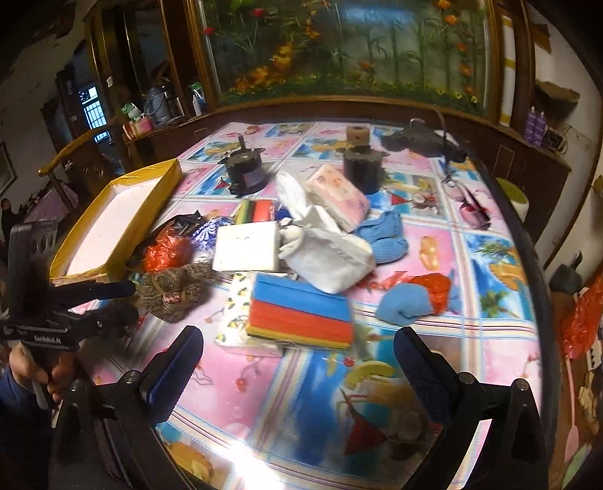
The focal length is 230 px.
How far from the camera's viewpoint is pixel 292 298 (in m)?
0.17

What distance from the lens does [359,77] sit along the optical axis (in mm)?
984

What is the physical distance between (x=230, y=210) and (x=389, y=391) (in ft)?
1.02

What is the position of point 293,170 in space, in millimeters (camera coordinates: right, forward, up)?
(-9, 400, 164)

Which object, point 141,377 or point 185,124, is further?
point 185,124

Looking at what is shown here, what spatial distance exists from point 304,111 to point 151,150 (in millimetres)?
1611

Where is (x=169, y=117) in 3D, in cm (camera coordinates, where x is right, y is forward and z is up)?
(-100.8, 135.4, 112.6)

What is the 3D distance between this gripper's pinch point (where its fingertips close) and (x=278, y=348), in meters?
0.05

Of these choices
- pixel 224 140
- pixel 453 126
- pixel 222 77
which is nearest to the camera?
pixel 224 140

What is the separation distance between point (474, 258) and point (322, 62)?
1.39 meters

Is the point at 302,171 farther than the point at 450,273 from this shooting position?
Yes

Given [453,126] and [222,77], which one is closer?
[453,126]

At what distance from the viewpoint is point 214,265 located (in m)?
0.22

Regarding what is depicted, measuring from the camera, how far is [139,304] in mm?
234

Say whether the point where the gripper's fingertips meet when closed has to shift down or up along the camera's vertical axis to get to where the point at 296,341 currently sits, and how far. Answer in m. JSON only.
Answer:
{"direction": "down", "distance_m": 0.021}

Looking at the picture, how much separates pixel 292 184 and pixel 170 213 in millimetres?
257

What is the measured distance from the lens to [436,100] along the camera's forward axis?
2.927 ft

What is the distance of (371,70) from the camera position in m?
0.93

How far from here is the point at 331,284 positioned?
18.1 centimetres

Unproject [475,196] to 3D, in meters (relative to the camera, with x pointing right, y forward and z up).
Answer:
(0.295, 0.289, 0.105)

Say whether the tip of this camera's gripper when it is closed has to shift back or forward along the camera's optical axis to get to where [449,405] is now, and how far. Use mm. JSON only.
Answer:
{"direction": "back", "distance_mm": 76}

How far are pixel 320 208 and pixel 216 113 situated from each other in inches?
61.83

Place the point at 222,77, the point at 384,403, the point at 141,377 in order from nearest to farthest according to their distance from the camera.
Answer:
the point at 141,377 → the point at 384,403 → the point at 222,77

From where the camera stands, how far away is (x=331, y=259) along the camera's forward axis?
6.95 inches

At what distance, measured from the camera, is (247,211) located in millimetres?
261

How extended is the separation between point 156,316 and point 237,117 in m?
1.54

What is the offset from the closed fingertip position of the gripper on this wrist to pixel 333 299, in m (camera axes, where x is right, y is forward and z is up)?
(0.028, 0.054, 0.005)
